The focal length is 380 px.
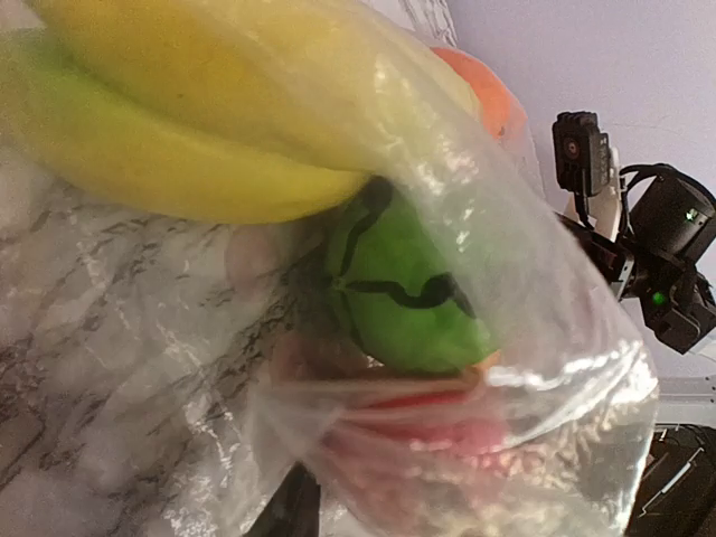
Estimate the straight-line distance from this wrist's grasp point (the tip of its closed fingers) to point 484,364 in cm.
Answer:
4.4

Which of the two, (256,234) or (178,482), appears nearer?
(178,482)

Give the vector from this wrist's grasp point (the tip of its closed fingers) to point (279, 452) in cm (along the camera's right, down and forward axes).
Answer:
(-3.2, 1.0, 3.1)

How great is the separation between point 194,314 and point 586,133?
23.1cm

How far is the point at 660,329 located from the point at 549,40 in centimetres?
41.0

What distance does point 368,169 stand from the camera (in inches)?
3.58

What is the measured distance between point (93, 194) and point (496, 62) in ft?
1.802

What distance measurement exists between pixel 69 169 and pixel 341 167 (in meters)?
0.064

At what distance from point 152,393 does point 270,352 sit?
0.046 meters

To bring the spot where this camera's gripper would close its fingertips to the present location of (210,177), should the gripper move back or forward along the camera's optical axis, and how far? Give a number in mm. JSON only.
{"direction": "back", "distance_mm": 18}

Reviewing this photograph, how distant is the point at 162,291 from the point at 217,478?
5.9 centimetres

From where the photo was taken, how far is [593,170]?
0.205 metres

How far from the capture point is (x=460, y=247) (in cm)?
9.9

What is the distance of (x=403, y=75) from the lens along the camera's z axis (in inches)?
3.22

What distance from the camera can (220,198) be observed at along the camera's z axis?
0.081 metres

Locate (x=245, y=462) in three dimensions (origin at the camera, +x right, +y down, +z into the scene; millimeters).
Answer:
(-39, 61, 109)

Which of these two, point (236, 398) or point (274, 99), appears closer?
point (274, 99)

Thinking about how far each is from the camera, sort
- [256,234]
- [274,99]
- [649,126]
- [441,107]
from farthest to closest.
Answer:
[649,126] > [256,234] > [441,107] > [274,99]

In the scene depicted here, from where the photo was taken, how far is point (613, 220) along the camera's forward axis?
22.2 cm

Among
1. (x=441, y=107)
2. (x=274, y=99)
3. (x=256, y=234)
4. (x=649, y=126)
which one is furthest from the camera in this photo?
(x=649, y=126)

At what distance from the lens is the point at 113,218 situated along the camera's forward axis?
78 millimetres

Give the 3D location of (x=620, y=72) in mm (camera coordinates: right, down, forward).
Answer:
(357, -285, 392)

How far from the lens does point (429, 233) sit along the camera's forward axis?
0.328 ft

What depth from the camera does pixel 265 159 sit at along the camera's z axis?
8.0 centimetres

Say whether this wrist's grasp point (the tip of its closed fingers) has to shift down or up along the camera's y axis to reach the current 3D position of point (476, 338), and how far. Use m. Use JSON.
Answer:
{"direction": "up", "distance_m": 0.036}

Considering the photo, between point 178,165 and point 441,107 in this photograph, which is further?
point 441,107

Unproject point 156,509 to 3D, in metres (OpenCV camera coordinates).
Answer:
(-0.057, 0.063, 0.078)
